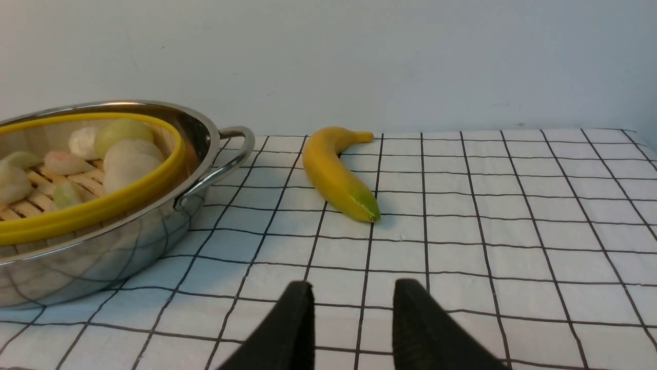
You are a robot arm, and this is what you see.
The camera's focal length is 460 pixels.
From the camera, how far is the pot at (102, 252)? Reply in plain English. 0.307 metres.
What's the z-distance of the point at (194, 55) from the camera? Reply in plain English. Close to 0.532 metres.
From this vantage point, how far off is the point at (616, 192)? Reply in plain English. I'd estimate 0.425 metres.
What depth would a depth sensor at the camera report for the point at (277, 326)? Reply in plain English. About 0.091 metres from the camera.
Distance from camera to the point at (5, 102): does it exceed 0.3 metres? Yes
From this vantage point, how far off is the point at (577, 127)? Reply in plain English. That's 0.550 metres.
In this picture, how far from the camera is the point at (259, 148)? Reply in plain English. It's roughly 0.547 metres from the lens.
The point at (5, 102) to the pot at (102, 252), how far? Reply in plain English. Straight line: 0.414 metres.
